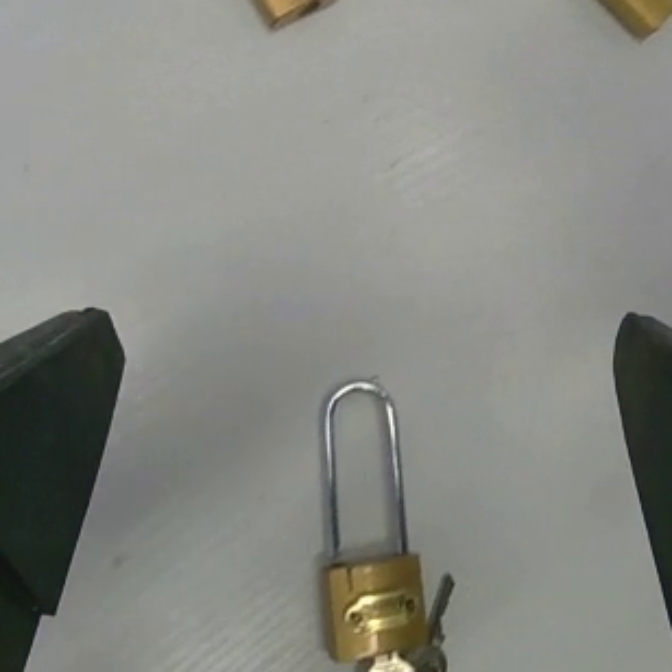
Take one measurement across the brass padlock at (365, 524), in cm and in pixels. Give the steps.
Physical size ~ 8.0 cm
Endpoints: (352, 383), (379, 657)
Size in pixels = sqrt((379 - 352)**2 + (657 - 383)**2) = 275 px
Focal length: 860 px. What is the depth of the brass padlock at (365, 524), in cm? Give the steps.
Distance = focal length * physical size / size in pixels = 860 * 8.0 / 275 = 25.0 cm
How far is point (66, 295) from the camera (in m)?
0.248
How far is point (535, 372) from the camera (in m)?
0.299
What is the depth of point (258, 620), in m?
0.246
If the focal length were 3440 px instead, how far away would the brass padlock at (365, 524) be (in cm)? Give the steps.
Distance = focal length * physical size / size in pixels = 3440 * 8.0 / 275 = 100.1 cm
